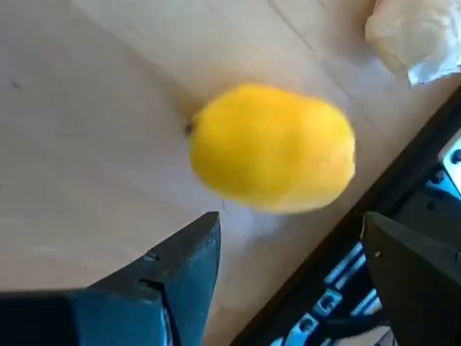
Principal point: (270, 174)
Q1. Please report the offset of the yellow lemon from the fingertips as a signed x, y, z triple in mm along the camera axes x right, y down, z forward.
A1. [-9, -29, -6]

Q2. In mm, what are the coordinates of the garlic bulb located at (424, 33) in a camera-aligned frame (x right, y down, z forward) whose origin is the gripper's fingertip point?
A2. [51, -73, 13]

